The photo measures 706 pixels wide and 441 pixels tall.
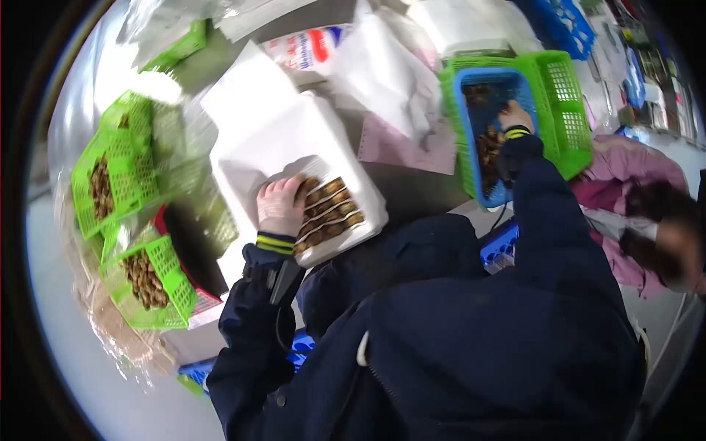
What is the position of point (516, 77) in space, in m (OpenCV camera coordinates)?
(0.344, -0.336, 0.366)

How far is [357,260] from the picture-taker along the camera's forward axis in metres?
0.414

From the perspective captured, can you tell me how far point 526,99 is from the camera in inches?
15.14

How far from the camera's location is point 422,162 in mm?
509

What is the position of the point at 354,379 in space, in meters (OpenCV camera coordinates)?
(-0.013, 0.130, 0.151)

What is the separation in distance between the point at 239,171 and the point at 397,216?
37.6cm

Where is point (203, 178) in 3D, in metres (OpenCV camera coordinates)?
(-0.405, -0.102, 0.435)

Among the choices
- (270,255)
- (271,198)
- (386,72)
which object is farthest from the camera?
(386,72)

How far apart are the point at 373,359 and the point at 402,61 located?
1.651 feet

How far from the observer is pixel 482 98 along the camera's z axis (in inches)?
16.91

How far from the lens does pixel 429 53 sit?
0.395 m

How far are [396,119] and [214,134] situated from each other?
0.427 meters

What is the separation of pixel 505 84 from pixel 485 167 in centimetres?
22.5

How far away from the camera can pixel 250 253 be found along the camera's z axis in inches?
12.36

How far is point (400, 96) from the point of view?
1.380ft

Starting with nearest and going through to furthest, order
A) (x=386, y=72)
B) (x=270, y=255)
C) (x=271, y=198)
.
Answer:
1. (x=270, y=255)
2. (x=271, y=198)
3. (x=386, y=72)

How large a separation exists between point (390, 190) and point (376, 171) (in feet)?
0.187

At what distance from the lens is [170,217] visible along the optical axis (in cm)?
46.8

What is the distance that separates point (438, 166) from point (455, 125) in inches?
4.32

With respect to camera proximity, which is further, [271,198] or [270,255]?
[271,198]

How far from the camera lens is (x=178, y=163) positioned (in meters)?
0.408
